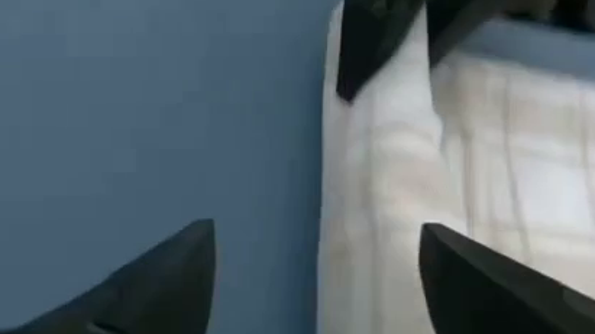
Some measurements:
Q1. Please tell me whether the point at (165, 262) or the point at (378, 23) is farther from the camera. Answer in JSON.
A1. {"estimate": "point at (378, 23)"}

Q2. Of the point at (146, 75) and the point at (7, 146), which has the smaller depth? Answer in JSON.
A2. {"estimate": "point at (7, 146)"}

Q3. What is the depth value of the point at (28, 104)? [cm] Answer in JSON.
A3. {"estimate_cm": 17.6}

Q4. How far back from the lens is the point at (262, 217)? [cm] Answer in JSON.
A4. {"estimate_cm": 17.9}

